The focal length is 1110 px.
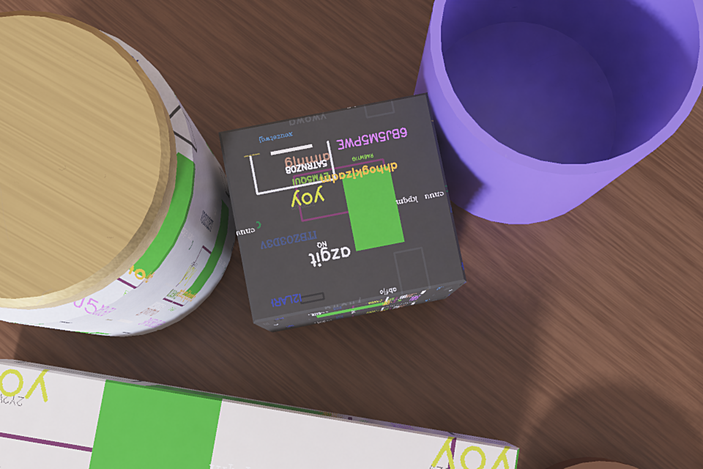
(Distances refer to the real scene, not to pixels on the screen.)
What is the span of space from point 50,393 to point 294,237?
0.11 m

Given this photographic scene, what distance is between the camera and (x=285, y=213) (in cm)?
33.6

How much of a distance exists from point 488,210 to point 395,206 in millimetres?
73

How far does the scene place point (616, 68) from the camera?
0.41 m

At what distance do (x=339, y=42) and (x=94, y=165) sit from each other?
16.8 centimetres

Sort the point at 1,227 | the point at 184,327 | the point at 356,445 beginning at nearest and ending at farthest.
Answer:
the point at 1,227
the point at 356,445
the point at 184,327

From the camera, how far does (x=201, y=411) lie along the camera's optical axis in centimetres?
37.3

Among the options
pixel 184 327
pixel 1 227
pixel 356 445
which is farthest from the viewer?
pixel 184 327

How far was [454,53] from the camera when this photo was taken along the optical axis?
0.42 meters

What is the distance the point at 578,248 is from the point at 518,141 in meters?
0.05

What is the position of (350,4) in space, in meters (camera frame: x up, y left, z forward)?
(0.088, 0.000, 0.428)

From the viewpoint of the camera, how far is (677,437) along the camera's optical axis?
1.340 feet

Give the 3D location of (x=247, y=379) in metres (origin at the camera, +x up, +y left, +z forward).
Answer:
(-0.053, 0.039, 0.411)

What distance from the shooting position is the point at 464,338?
41.3 cm

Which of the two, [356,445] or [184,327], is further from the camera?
[184,327]

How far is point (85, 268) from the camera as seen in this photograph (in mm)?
278

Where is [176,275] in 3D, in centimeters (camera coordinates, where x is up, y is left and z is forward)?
(-1.2, 5.2, 33.0)

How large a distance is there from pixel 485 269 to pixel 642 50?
0.323 feet

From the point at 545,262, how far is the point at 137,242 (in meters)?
0.19

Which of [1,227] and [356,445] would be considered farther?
[356,445]

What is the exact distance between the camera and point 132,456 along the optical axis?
371 millimetres

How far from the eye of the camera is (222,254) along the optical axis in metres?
0.39

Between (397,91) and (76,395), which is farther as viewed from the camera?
(397,91)
